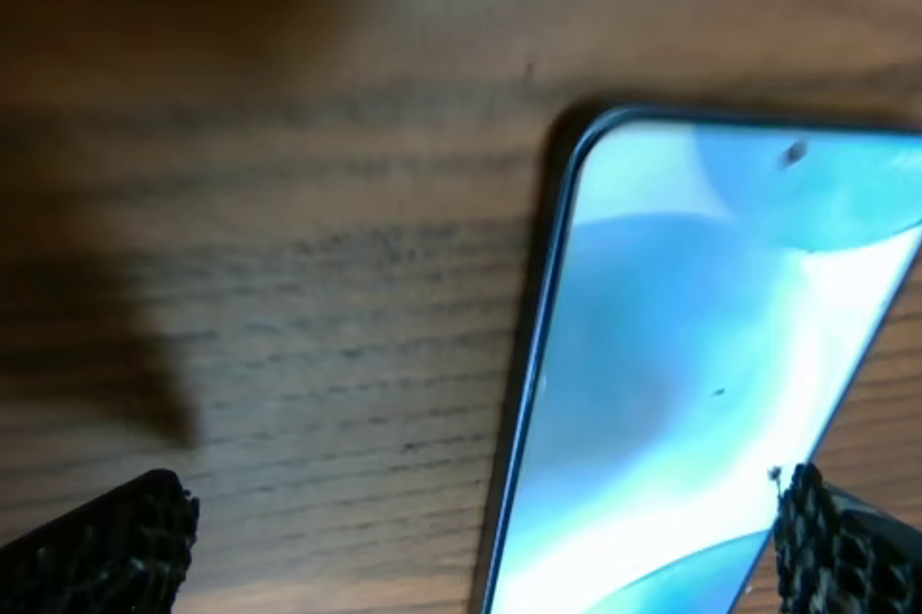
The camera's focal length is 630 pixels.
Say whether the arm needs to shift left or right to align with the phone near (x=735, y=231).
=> Right
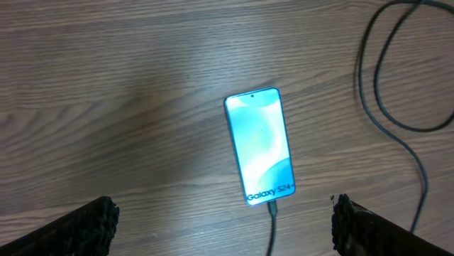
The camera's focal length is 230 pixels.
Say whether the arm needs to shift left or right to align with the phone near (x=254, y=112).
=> Right
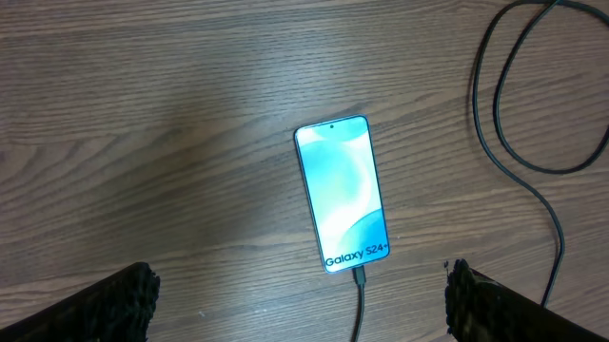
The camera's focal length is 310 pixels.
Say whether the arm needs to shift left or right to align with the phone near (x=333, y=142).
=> Right
